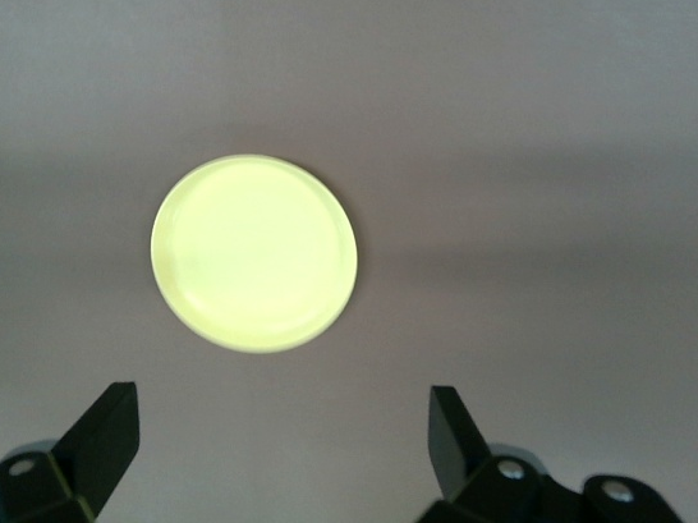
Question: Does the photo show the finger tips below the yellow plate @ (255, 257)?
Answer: yes

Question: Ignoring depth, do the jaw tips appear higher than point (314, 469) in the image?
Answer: yes

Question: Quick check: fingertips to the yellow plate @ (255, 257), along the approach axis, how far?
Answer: 29.0cm

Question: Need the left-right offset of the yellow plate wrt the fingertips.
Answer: 4.7cm left

